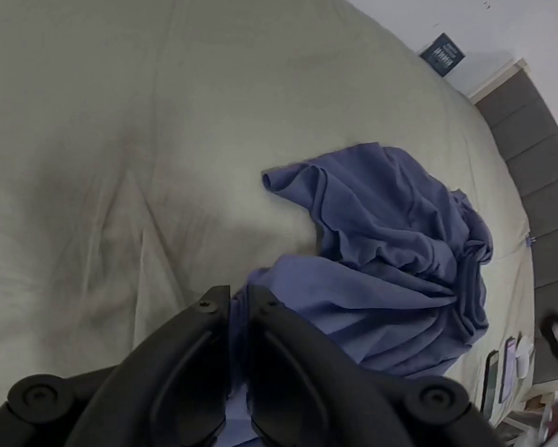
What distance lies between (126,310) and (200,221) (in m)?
0.084

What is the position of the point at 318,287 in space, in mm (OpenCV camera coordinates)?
(28, 46, 189)

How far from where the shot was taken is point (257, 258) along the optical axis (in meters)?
0.212

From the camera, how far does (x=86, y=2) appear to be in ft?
0.577

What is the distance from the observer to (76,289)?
140 mm

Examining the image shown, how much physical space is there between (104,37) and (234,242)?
0.779 feet

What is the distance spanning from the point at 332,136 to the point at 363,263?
150 mm

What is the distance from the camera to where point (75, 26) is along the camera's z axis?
16.5 cm

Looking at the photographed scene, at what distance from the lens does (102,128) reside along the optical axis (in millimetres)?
169

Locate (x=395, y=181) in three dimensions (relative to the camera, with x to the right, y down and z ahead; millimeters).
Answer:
(131, -42, 286)

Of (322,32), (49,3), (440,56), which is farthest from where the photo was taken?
(440,56)

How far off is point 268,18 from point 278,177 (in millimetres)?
278

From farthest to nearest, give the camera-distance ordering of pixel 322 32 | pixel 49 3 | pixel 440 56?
pixel 440 56
pixel 322 32
pixel 49 3

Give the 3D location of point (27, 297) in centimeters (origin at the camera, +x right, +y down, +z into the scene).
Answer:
(-15.7, 5.8, 12.0)

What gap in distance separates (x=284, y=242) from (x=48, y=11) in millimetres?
349

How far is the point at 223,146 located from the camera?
22.3cm

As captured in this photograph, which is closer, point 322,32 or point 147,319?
point 147,319

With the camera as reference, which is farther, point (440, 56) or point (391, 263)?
point (440, 56)

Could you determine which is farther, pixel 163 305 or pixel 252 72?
pixel 252 72

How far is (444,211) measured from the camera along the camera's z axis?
0.317 meters

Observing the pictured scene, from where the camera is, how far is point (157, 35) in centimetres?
21.5

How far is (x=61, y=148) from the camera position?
0.149 m

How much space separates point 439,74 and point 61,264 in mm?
1258
